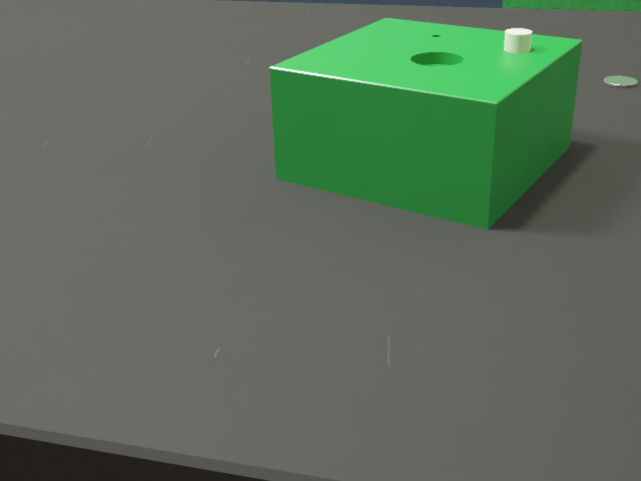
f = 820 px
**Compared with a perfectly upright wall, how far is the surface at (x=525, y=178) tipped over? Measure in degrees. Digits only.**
0

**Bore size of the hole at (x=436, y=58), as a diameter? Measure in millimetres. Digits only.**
22

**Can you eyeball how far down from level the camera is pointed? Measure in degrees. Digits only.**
28

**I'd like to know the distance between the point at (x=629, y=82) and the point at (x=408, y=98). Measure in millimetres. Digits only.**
216

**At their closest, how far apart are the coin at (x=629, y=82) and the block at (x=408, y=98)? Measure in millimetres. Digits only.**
101

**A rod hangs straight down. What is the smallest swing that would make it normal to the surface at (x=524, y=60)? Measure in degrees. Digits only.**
0

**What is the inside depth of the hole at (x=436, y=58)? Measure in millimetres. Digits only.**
5

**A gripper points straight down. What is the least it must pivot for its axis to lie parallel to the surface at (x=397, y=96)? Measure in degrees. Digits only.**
0

